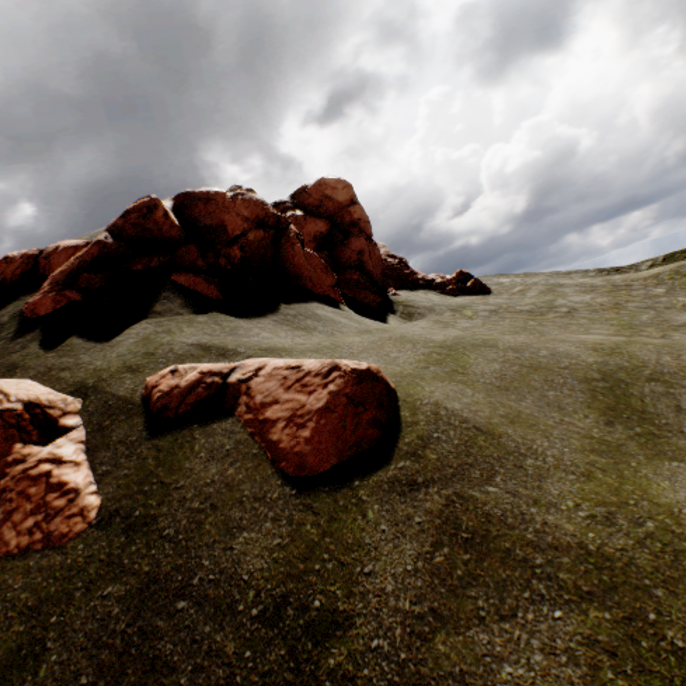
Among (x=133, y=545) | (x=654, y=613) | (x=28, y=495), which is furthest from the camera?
(x=28, y=495)

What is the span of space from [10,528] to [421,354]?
8.73 metres

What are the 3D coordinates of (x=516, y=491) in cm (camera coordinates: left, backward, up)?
(-234, -650, -200)

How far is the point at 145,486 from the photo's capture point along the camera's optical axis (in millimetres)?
7158

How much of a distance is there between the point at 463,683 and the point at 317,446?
332 centimetres

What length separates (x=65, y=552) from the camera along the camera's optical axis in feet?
21.3

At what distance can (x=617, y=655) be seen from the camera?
4.74m

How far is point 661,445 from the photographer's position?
8333mm

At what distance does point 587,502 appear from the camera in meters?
6.48

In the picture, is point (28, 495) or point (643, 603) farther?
point (28, 495)

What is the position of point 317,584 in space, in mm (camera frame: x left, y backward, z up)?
(320, -5414, -2782)

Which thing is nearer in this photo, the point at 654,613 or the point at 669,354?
the point at 654,613

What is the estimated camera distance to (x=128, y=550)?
20.6 feet

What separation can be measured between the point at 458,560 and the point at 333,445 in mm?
2328

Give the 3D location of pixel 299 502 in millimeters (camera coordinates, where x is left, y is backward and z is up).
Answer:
(638, -6441, -2223)

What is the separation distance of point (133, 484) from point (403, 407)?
15.2ft

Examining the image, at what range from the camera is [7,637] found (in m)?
5.60

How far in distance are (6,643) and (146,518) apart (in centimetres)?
204

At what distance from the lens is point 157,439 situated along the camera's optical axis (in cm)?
799

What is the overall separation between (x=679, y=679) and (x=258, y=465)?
5.17 meters

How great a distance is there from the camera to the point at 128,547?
6.31 metres

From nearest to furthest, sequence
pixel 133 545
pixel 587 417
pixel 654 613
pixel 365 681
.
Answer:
1. pixel 365 681
2. pixel 654 613
3. pixel 133 545
4. pixel 587 417

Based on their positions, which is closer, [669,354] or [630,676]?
[630,676]
